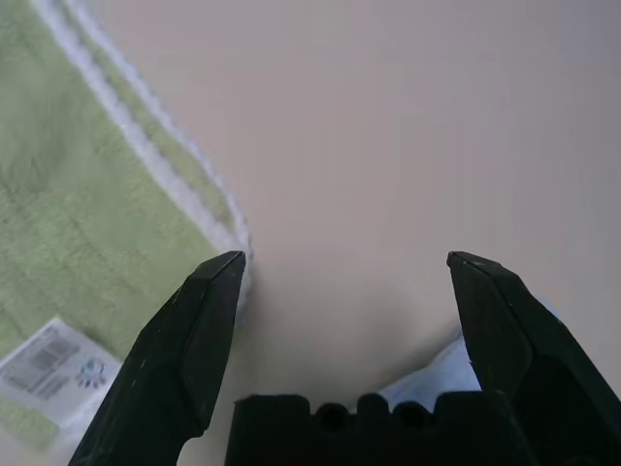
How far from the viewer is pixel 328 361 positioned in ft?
0.707

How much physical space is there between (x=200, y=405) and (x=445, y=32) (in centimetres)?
37.1

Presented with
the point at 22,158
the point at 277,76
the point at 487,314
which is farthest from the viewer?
the point at 277,76

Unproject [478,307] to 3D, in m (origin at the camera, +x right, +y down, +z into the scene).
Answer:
(0.047, 0.019, 0.102)

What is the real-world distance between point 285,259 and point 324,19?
186mm

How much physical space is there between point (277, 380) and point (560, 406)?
0.146 m

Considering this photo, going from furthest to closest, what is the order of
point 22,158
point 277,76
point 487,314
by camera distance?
point 277,76, point 22,158, point 487,314

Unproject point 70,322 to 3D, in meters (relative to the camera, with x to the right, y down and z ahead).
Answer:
(-0.100, 0.038, 0.163)

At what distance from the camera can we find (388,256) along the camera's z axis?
25.6 cm

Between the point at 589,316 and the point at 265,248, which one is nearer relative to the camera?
the point at 265,248

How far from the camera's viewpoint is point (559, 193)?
348 mm

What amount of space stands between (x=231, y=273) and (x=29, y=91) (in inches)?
5.75

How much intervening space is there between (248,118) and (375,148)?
0.311ft

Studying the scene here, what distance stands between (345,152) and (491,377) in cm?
19.1

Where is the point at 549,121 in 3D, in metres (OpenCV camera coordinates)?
(0.240, -0.111, 0.369)

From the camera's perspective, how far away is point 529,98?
1.207 ft

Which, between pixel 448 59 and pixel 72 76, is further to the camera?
pixel 448 59

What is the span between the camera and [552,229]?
33.0 centimetres

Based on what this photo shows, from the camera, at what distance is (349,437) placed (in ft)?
0.198

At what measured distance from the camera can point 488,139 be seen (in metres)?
0.327

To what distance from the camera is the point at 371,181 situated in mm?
265

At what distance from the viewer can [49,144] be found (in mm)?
176

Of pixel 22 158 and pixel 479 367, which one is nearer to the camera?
pixel 479 367
